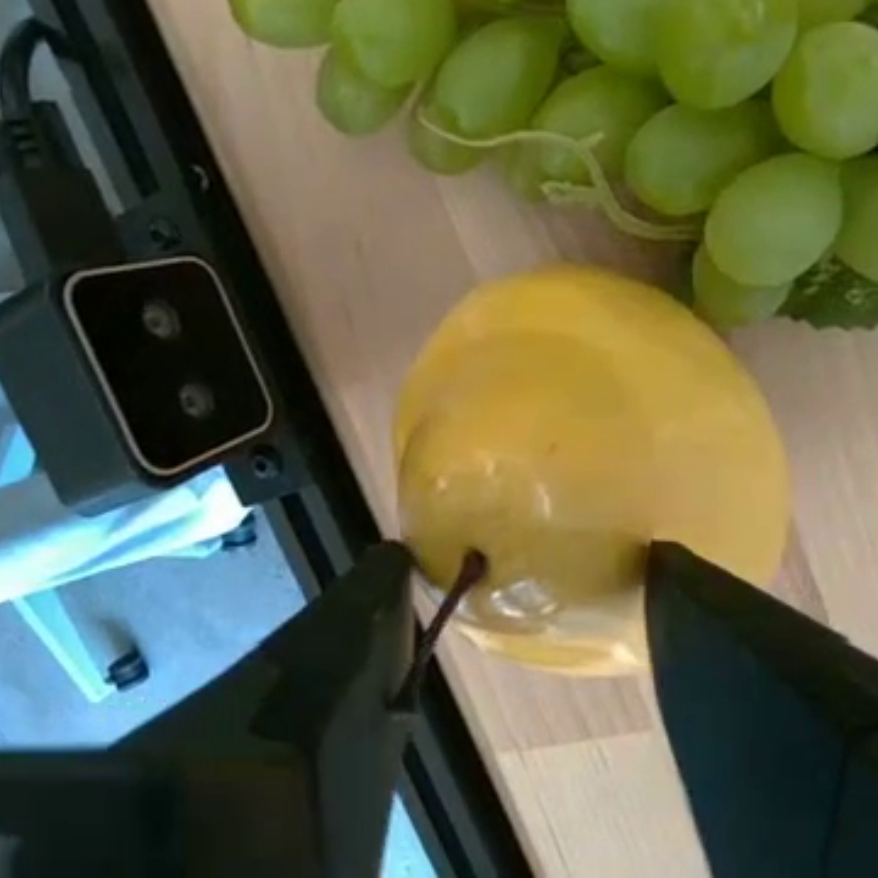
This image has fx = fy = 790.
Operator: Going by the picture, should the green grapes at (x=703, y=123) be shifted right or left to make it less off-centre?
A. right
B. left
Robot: B
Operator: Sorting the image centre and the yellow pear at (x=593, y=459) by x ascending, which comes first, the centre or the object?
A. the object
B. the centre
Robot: B
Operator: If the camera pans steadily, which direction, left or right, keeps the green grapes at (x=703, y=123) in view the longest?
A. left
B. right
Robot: B
